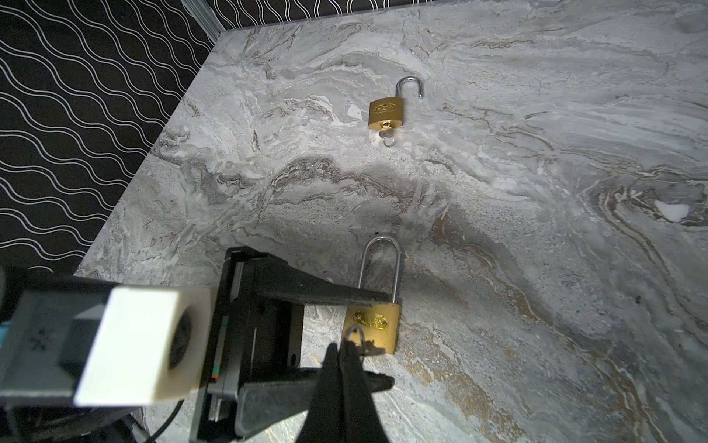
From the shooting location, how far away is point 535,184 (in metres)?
0.267

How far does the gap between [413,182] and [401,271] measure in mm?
107

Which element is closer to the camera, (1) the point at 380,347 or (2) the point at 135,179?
(1) the point at 380,347

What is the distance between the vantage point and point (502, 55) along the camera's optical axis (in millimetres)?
340

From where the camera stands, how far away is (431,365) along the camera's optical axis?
0.240 meters

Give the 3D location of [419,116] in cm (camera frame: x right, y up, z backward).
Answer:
(11.0, 13.0, -35.0)

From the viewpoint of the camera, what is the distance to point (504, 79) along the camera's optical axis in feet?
1.067

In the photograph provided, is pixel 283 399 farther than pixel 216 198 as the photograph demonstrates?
No

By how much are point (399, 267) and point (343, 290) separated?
0.146 metres

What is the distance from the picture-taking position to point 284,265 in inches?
5.97

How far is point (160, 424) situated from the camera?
31.0 cm

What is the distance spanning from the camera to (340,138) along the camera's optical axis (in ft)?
1.258

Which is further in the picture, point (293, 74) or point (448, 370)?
point (293, 74)

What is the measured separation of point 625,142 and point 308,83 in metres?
0.435

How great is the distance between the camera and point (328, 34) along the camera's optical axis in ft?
1.613

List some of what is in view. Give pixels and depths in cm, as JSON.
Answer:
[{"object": "shut padlock", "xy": [377, 326], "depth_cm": 25.4}, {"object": "table", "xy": [537, 192], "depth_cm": 26.3}]

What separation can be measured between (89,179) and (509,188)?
0.768 m

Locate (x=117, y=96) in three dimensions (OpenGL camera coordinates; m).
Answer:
(-0.491, 0.243, -0.542)
